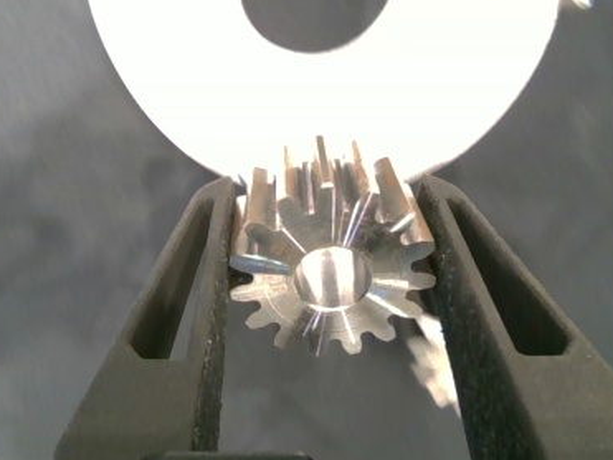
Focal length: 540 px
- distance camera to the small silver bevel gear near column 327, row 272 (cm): 11
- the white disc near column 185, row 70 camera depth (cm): 17
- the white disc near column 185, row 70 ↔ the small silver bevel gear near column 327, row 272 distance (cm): 9
